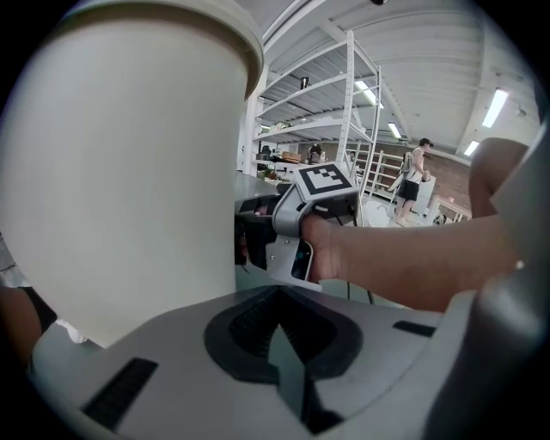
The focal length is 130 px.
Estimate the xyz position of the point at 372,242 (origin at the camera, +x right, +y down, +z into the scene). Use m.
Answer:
(0.095, 0.022, 0.110)

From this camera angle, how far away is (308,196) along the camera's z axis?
132 mm

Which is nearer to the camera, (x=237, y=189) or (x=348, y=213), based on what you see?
(x=348, y=213)

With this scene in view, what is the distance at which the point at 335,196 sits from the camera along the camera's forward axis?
5.08 inches

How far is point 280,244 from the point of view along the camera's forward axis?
0.458 feet

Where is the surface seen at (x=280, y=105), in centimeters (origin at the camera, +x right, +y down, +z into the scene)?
(5.8, -158.4, 142.5)

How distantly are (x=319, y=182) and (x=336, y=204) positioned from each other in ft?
0.106

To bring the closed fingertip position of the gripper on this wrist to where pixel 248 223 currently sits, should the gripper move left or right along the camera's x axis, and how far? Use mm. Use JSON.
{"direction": "left", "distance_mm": 47}

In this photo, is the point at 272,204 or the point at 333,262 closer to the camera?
the point at 333,262

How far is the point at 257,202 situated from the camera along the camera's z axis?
0.171 m

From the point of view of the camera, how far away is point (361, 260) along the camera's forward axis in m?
0.111

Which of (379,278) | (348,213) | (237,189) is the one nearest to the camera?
(379,278)

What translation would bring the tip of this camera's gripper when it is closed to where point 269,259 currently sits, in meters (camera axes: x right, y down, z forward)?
(-0.016, -0.012, 0.028)

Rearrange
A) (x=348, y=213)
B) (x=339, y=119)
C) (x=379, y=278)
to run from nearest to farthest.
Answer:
(x=379, y=278) → (x=348, y=213) → (x=339, y=119)

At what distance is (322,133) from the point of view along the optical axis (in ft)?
4.145

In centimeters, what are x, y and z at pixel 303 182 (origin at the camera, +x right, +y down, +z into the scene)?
(3.2, -4.4, 14.5)

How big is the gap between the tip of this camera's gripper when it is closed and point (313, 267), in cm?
4.1

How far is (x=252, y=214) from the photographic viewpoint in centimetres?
16.6

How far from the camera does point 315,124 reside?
1.012m

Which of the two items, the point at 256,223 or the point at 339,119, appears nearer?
the point at 256,223

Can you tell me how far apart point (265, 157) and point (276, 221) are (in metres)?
2.206

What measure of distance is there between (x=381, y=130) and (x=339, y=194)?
646.7 cm

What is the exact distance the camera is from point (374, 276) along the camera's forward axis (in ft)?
0.339

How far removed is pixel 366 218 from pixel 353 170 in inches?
24.07

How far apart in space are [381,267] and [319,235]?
69 mm

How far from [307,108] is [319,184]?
207.2 centimetres
